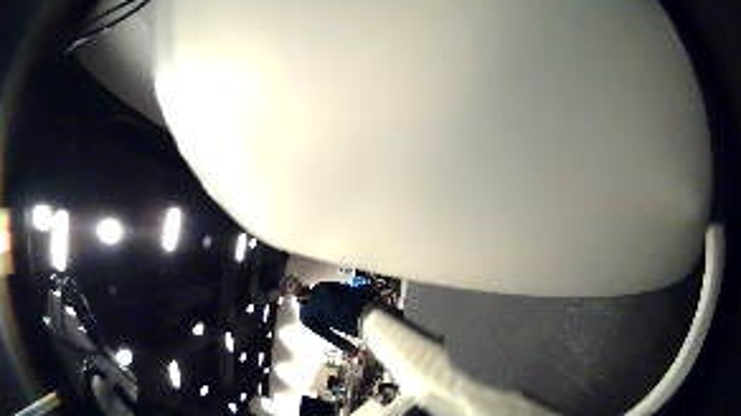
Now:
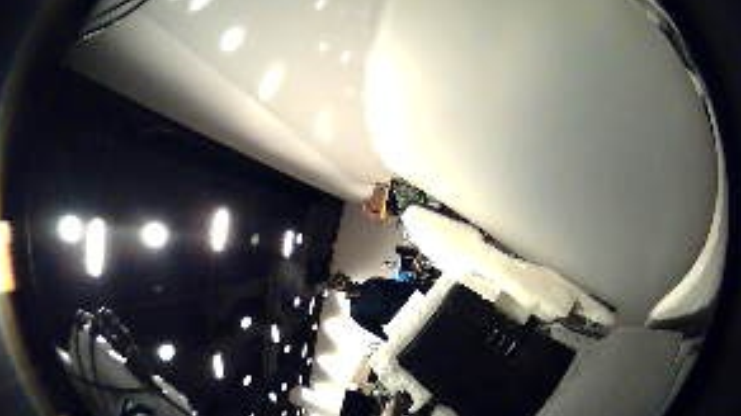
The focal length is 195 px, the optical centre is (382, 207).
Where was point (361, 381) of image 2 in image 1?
[320, 388]
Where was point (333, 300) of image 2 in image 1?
[287, 307]
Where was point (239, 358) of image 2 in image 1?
[196, 365]
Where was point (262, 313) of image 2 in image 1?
[217, 318]
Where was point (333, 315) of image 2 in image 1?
[288, 323]
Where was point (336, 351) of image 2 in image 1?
[293, 359]
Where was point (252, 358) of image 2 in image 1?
[208, 366]
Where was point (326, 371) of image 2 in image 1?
[284, 380]
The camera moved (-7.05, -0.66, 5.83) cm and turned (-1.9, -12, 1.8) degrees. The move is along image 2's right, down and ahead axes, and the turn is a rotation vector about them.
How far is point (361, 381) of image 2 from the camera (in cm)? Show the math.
In image 1: (320, 388)
Lens distortion: too large to triangulate
Depth ~ 452.2 cm
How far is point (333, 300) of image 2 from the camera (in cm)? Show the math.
In image 1: (287, 307)
Lens distortion: too large to triangulate
Depth ~ 549.5 cm
